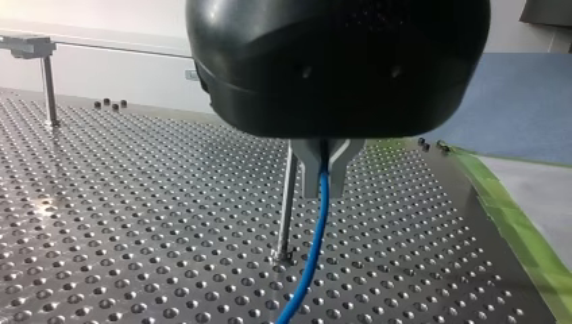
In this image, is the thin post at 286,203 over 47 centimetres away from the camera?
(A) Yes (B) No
B
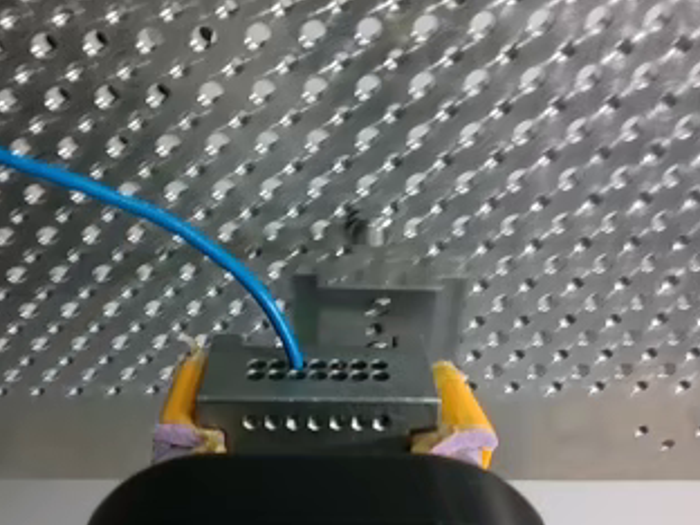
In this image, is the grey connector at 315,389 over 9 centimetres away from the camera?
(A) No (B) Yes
B
